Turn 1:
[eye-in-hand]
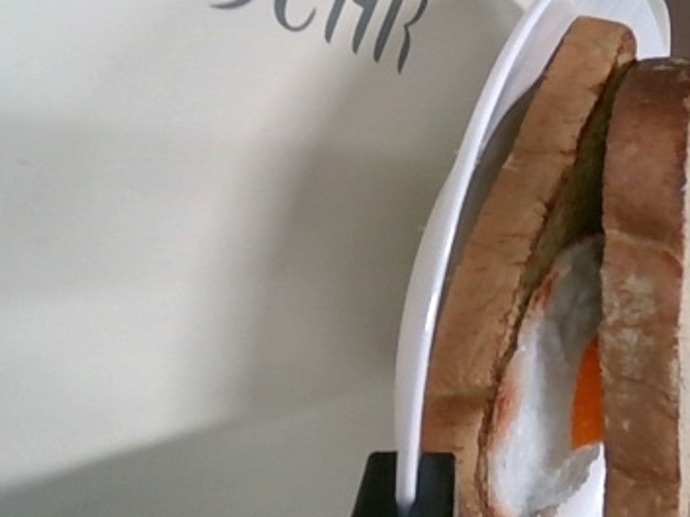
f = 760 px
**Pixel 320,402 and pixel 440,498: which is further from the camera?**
pixel 320,402

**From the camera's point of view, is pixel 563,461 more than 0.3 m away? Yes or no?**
no

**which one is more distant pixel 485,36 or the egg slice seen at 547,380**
pixel 485,36

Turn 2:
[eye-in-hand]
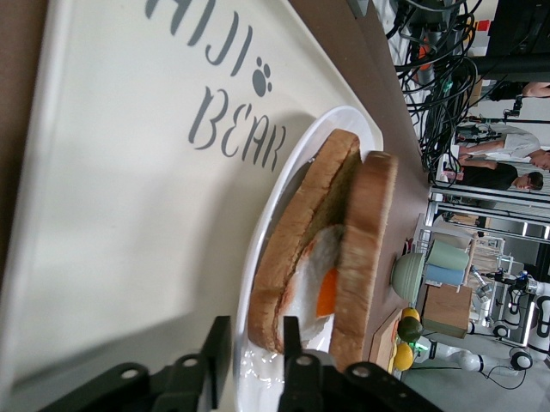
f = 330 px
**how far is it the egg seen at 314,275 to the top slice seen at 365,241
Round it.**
0.04 m

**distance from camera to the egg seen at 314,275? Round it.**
0.20 m

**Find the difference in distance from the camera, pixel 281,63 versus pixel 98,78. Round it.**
0.09 m

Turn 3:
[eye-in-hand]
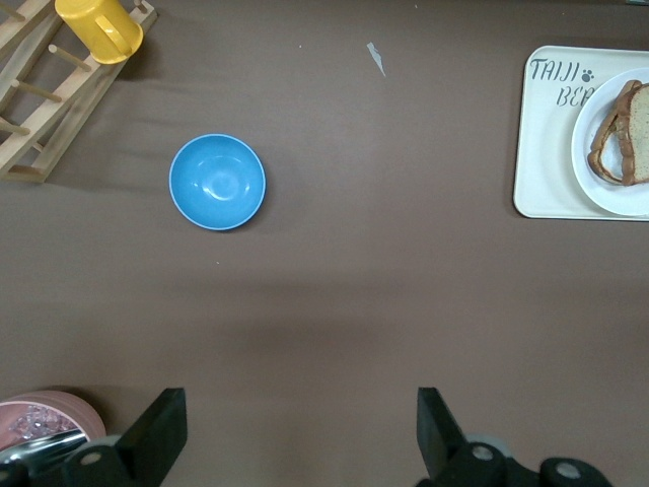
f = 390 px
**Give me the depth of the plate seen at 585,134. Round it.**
0.63 m

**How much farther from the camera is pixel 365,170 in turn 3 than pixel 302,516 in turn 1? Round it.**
0.40 m

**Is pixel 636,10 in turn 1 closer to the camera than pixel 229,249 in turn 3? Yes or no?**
yes

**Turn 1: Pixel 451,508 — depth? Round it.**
0.14 m

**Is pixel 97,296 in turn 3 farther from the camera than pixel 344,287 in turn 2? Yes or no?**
yes

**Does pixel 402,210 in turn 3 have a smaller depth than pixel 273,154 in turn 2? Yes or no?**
no

